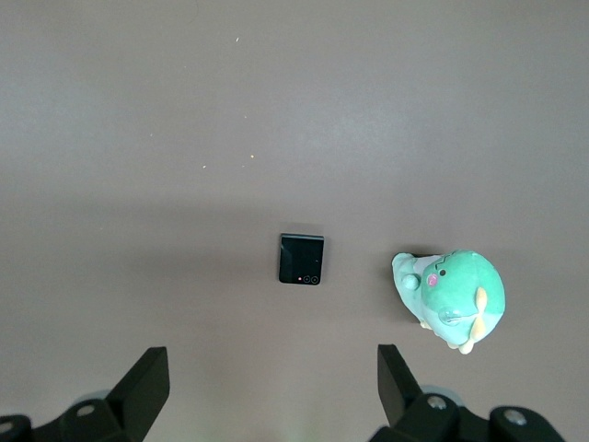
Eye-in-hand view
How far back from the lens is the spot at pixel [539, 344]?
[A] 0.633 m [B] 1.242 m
A
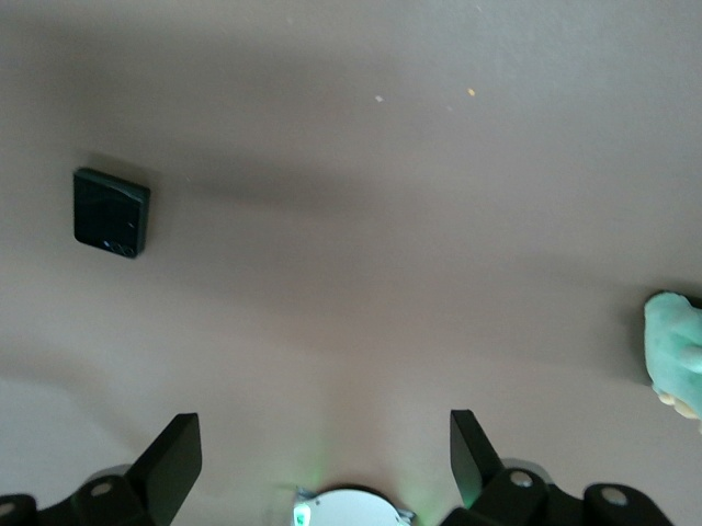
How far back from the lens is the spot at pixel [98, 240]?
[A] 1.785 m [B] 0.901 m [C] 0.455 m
C
